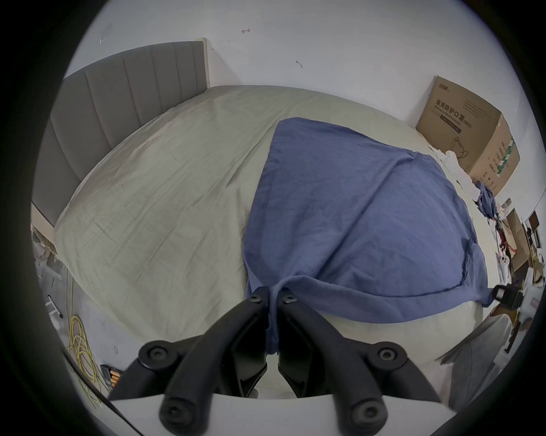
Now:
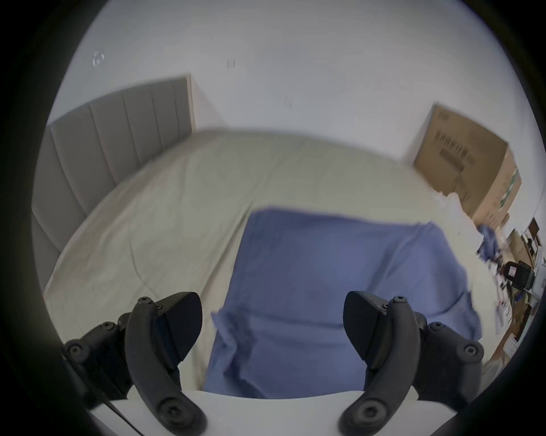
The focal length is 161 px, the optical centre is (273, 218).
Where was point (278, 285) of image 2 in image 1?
[307, 158]
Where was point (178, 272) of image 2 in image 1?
[219, 153]
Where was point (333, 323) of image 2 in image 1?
[356, 187]
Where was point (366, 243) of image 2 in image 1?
[373, 151]
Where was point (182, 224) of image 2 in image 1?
[219, 130]
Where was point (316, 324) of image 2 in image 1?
[342, 184]
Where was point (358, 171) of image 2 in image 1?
[363, 116]
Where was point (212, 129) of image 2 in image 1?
[226, 85]
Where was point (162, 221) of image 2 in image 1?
[199, 130]
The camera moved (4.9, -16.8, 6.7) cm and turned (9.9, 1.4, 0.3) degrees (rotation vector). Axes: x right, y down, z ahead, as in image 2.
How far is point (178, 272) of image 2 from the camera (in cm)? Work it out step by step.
In image 1: (219, 153)
Lens distortion: too large to triangulate
Depth by eye ≈ 23.3 cm
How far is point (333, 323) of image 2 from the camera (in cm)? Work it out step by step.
In image 1: (356, 187)
Lens distortion: too large to triangulate
Depth by eye ≈ 19.8 cm
